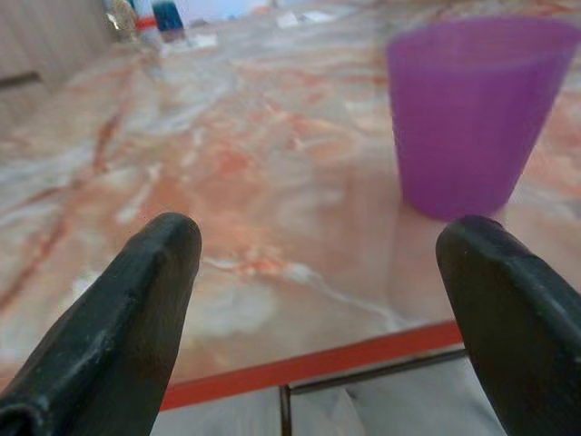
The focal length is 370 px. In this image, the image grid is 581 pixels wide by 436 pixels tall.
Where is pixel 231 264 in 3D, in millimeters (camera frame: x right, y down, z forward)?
(-32, 26, 194)

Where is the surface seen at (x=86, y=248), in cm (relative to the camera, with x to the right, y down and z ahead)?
(-12.8, 2.1, 23.0)

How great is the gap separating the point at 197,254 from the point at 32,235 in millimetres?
216

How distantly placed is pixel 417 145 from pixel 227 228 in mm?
114

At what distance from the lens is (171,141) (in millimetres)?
336

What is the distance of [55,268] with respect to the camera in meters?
0.220

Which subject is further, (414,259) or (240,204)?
(240,204)

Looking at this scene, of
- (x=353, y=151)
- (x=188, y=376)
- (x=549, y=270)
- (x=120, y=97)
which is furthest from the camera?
(x=120, y=97)

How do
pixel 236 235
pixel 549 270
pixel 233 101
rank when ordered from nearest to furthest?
pixel 549 270 < pixel 236 235 < pixel 233 101

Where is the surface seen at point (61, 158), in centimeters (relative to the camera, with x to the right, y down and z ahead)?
(-22.0, -5.4, 35.2)

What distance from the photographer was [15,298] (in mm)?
206

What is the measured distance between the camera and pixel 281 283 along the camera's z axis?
0.581 feet

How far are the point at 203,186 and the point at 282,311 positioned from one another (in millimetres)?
128

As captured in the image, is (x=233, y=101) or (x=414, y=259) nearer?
(x=414, y=259)

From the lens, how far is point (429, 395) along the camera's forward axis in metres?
0.832

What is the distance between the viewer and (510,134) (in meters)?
0.153

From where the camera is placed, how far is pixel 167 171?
291 mm

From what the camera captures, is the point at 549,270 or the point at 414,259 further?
the point at 414,259

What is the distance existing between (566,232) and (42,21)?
3.397 feet

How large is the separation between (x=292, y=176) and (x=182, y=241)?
0.166 meters

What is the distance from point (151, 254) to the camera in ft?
0.249

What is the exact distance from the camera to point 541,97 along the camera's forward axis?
14.3 cm

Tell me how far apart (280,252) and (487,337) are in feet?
0.410
